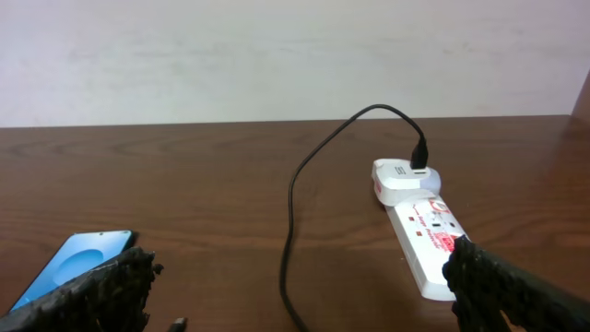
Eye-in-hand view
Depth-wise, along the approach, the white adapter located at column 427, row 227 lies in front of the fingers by 0.176 metres.
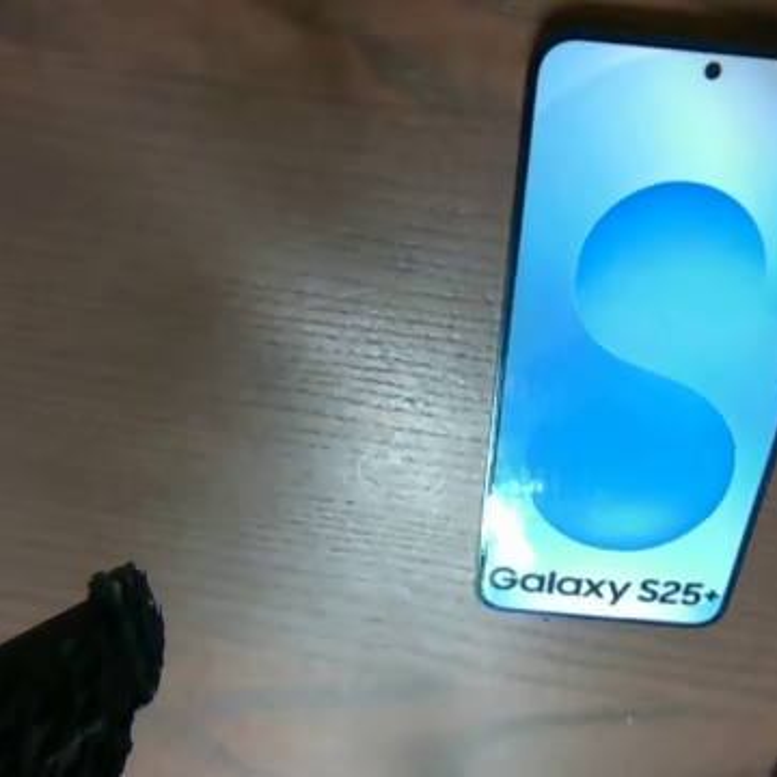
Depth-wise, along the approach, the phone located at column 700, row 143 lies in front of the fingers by 0.086 metres.
